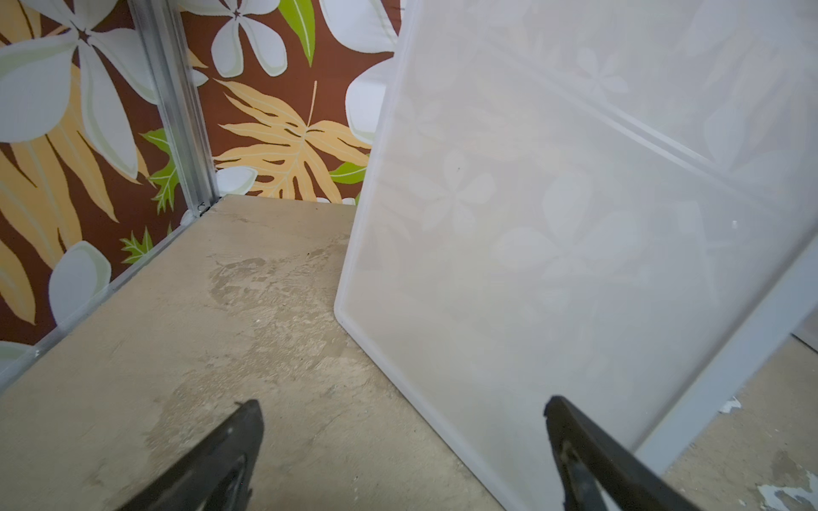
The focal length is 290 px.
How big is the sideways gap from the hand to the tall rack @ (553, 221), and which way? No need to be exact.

About 7 centimeters right.

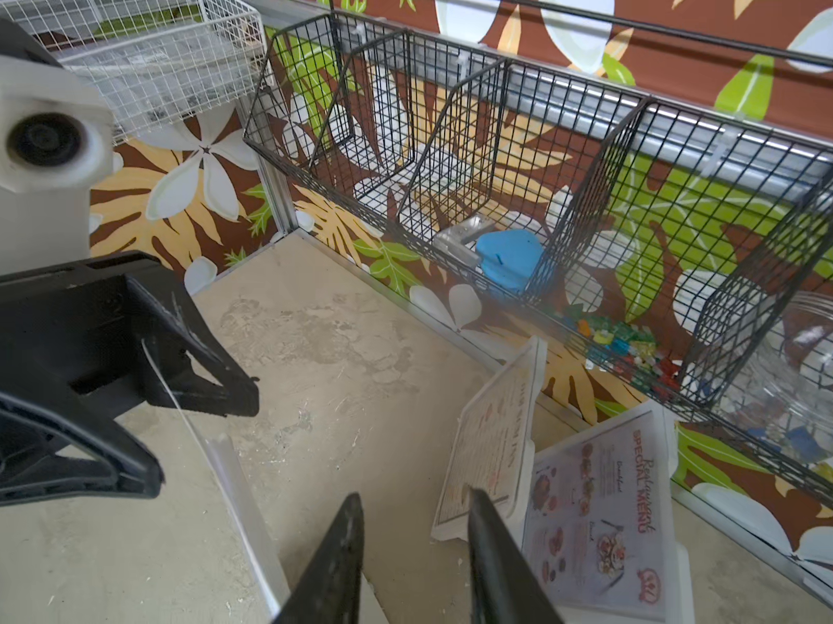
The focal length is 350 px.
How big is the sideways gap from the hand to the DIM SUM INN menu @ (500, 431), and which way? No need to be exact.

About 8 centimeters right.

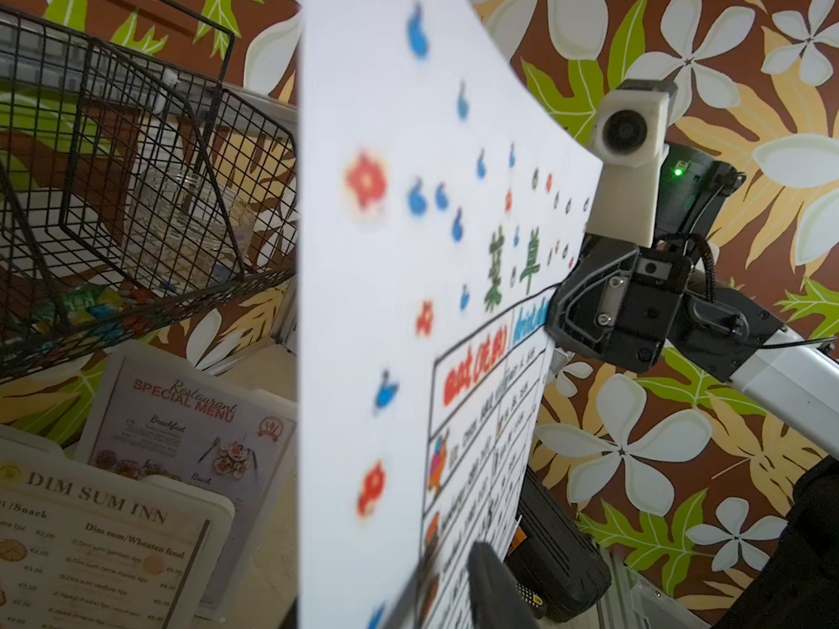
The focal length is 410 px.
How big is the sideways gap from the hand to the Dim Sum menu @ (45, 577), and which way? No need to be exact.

About 23 centimeters left.

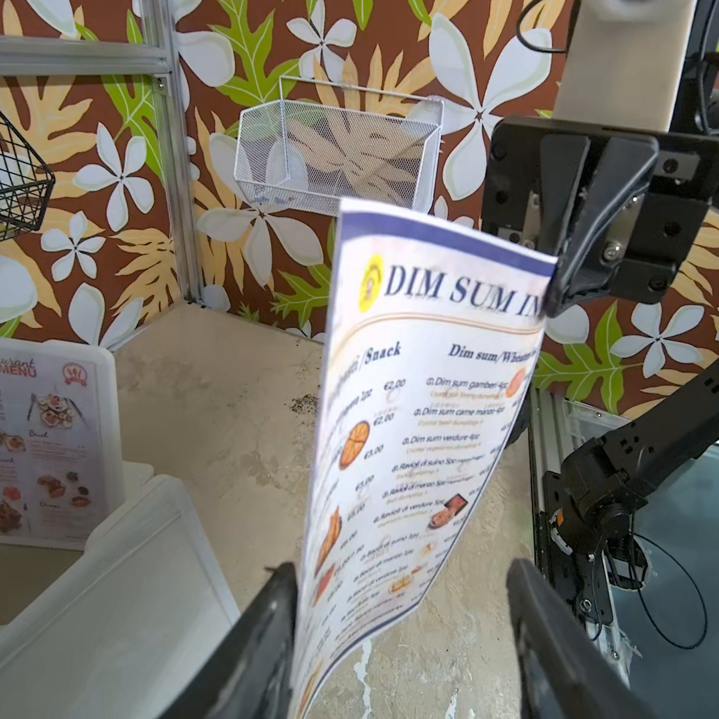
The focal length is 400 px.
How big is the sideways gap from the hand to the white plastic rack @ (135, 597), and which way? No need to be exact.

About 19 centimeters left.

